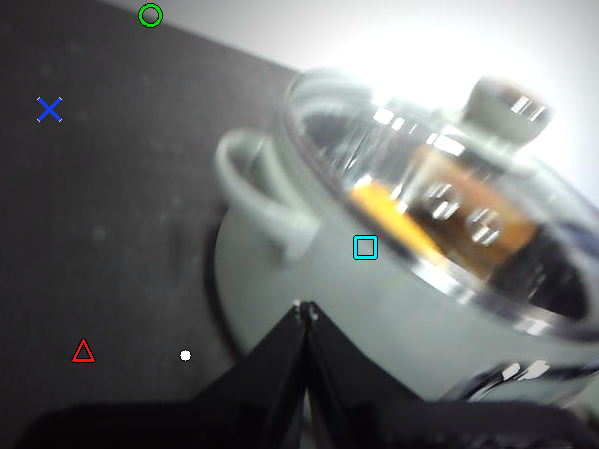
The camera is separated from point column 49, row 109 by 15.7 inches.
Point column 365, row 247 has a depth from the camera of 7.5 inches.
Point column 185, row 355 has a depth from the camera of 10.5 inches.
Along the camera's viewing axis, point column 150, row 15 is 27.0 inches out.
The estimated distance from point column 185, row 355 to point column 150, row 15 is 23.6 inches.
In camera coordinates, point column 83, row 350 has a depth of 9.6 inches.
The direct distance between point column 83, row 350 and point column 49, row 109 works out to 10.0 inches.
